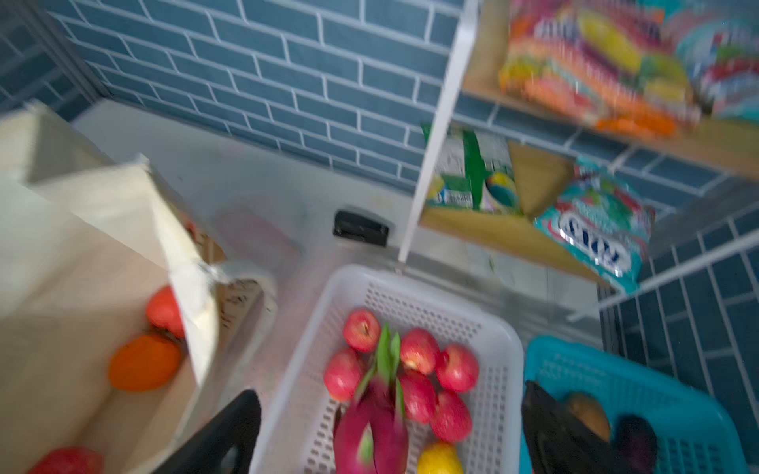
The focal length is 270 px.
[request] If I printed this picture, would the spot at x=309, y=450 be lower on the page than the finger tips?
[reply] Yes.
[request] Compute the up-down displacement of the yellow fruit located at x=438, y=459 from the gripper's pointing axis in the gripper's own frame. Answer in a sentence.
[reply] I'd say 266 millimetres down.
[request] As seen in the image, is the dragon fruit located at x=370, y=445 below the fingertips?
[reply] Yes.
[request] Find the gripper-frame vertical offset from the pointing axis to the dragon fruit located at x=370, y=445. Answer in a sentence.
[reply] The gripper should go 208 millimetres down.
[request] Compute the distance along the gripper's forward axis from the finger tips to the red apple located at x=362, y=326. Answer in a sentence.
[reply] That'd be 230 millimetres.
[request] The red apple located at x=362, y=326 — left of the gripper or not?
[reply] Yes.
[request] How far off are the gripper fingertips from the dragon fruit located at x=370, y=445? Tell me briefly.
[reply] Around 231 millimetres, I'd say.
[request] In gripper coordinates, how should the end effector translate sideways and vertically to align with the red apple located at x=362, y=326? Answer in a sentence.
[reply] Shift 29 millimetres left and 177 millimetres down.
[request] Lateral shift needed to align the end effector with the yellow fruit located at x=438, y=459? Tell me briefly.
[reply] About 65 millimetres right, I think.
